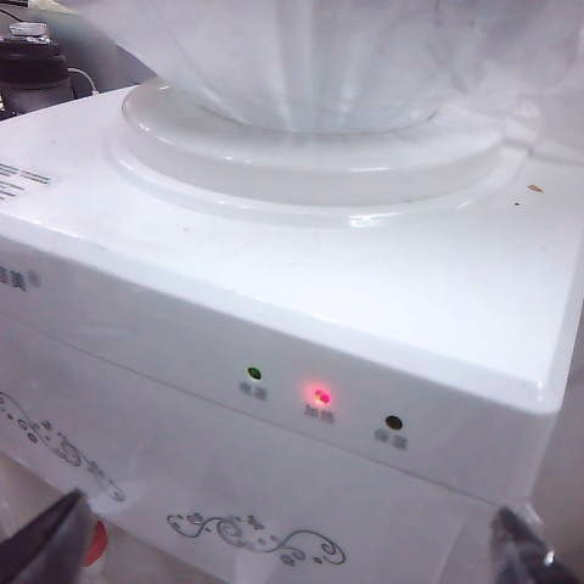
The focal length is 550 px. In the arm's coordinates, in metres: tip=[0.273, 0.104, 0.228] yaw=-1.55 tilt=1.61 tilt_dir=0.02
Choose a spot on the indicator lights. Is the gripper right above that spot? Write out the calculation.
Indicator lights: pixel (321, 397)
Going straight down, the gripper lands at: (288, 568)
Gap right in the picture ≈ 0.002 m
Gap up in the picture ≈ 0.068 m
Picture right, in the arm's axes = (cos(yaw), sin(yaw)) = (cos(-1.55), sin(-1.55)) = (0.021, -1.000)
Picture up, in the arm's axes = (-sin(yaw), cos(yaw)) = (1.000, 0.021)
Move = gap right * picture right + gap up * picture up = 0.002 * (0.021, -1.000) + 0.068 * (1.000, 0.021) = (0.068, -0.001) m
Target = tip + move = (0.273, 0.104) + (0.068, -0.001) = (0.341, 0.103) m
Length of the move = sqrt(0.068^2 + (-0.001)^2) = 0.068 m
Lined up (within 0.02 m)? 0.068 >= 0.02, so no
